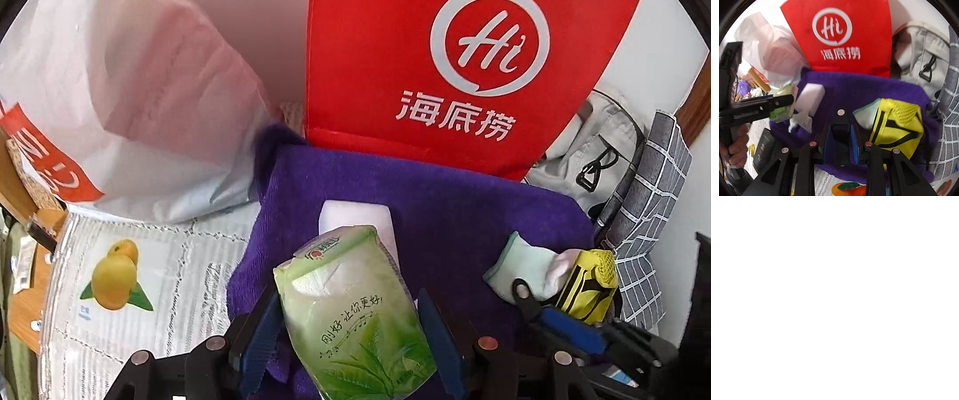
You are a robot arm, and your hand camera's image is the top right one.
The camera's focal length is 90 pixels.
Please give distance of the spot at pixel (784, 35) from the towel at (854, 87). Approximately 13.4 inches
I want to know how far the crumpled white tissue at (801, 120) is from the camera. Approximately 6.5 inches
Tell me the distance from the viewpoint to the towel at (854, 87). Approximately 8.7 inches
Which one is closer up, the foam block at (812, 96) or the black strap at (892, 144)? The black strap
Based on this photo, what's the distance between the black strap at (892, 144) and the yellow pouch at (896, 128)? Approximately 0.9 inches
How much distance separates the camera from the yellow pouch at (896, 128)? Approximately 3.9 inches
